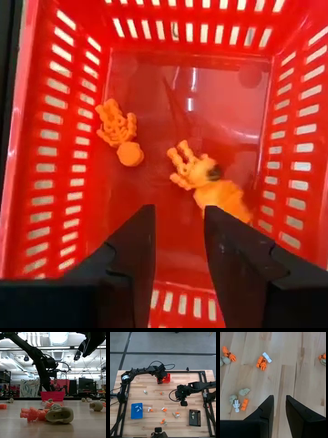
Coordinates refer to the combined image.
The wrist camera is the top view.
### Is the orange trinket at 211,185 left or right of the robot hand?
right

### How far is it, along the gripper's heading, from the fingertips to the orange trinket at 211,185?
3.2 centimeters

